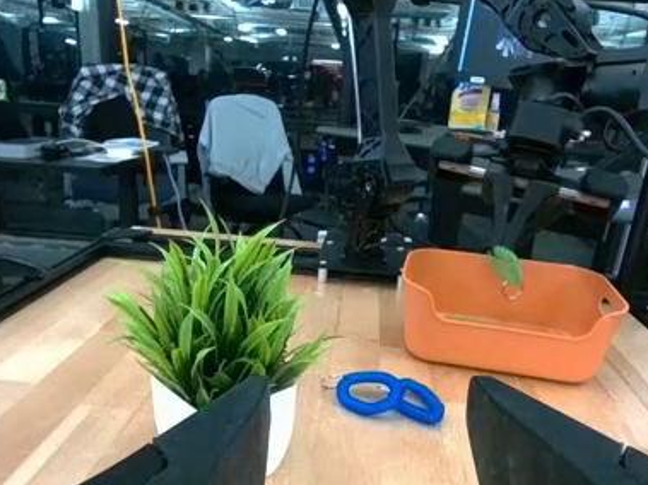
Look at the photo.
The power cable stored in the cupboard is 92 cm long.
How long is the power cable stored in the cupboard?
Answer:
The power cable is 92 cm long.
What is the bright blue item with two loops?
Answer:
A figure-eight-shaped loop
How far must the end effector move forward until its tips are level with the potted plant at column 219, row 327? Round it.
Answer:
approximately 18 centimeters
The potted plant at column 219, row 327 is on the left or the right of the end effector?
Answer:
left
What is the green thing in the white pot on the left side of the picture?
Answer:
Plant
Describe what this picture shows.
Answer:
A wooden table in a workshop-like room holds a potted plant, a blue double-loop object and an orange bin, with black robot arms around it.
